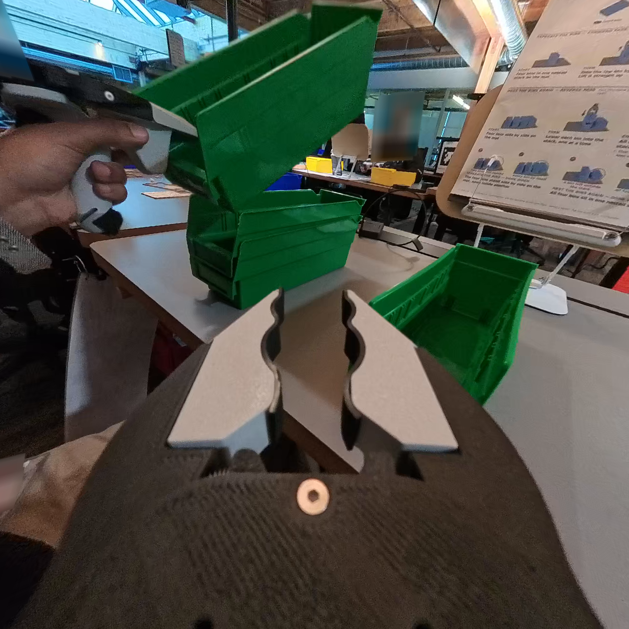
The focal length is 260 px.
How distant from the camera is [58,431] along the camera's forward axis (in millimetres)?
924

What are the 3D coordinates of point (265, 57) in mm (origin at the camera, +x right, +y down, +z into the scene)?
(-62, -324, 332)

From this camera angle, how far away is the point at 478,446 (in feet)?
0.205

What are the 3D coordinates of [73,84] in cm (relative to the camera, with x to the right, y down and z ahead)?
(-18.1, -17.2, 19.8)

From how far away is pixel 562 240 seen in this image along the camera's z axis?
41.6cm

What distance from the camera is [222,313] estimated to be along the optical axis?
0.359m

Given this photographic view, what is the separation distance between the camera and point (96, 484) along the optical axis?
5.5 cm

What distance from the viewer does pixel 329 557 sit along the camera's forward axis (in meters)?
0.043

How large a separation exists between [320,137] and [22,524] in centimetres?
49.3

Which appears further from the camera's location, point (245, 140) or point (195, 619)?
point (245, 140)

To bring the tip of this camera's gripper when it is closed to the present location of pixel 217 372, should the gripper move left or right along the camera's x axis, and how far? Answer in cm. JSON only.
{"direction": "left", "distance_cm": 3.0}

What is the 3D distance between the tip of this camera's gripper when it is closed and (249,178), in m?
0.204

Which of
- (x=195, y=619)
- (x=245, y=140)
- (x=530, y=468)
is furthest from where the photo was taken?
(x=245, y=140)

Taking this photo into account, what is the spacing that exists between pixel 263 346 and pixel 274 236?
28.2cm

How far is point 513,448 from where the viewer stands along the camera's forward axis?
62 mm

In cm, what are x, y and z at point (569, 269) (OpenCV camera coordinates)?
(311.6, -55.0, 322.4)

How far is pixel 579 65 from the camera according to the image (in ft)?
1.365

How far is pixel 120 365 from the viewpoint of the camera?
0.712m

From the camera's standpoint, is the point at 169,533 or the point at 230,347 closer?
the point at 169,533

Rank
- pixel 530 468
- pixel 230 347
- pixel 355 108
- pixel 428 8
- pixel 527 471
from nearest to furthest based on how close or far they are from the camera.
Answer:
pixel 527 471 < pixel 230 347 < pixel 530 468 < pixel 355 108 < pixel 428 8

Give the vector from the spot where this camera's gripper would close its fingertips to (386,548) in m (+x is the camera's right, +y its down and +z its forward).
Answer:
(0.012, 0.053, -0.109)

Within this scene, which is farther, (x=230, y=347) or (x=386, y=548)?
(x=230, y=347)

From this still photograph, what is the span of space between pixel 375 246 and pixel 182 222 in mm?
492

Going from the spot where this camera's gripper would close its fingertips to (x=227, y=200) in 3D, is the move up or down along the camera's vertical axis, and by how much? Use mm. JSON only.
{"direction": "up", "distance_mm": 109}

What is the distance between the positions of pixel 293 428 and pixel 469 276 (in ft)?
1.135

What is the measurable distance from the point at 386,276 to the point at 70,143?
1.542 ft

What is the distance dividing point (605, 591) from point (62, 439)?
4.287 feet
